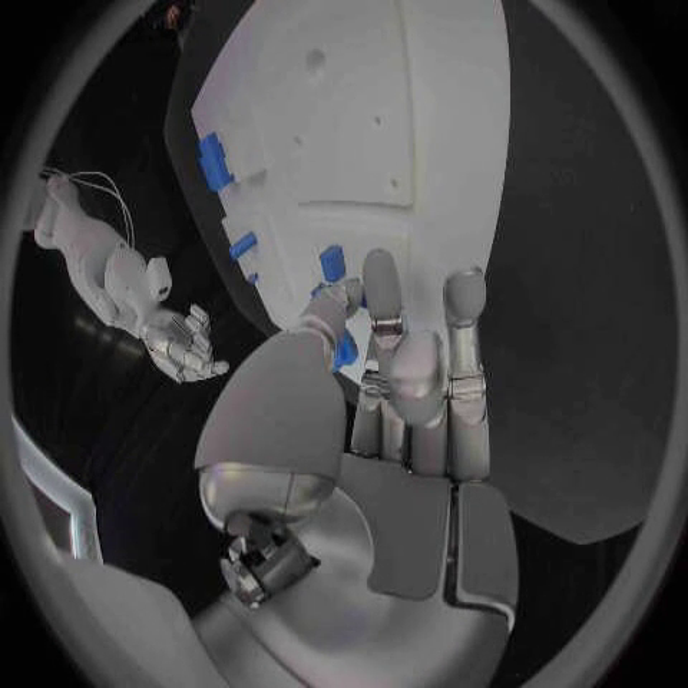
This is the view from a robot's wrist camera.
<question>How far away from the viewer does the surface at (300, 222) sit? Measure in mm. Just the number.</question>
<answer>174</answer>
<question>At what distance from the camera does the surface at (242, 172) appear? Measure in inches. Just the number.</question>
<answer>5.9</answer>
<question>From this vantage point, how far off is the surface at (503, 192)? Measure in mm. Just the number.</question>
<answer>71</answer>
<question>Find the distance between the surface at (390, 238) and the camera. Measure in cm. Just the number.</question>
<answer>12.3</answer>
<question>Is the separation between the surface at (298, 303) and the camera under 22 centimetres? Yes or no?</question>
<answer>no</answer>
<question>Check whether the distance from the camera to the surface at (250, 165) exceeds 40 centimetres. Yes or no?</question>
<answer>no</answer>
